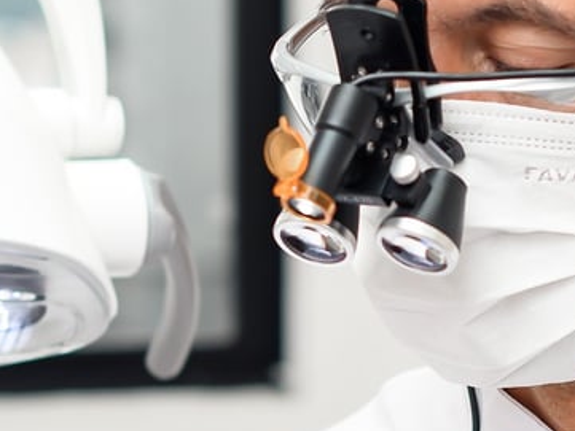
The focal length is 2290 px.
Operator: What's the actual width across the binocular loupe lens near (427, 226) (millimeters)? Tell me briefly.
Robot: The estimated width of the binocular loupe lens near (427, 226) is 26 millimeters.
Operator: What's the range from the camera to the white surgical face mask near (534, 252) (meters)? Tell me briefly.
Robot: Looking through the camera, the white surgical face mask near (534, 252) is about 0.909 meters away.
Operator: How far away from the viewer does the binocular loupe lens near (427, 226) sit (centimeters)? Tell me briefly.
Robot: In camera coordinates, the binocular loupe lens near (427, 226) has a depth of 82.7 centimeters.
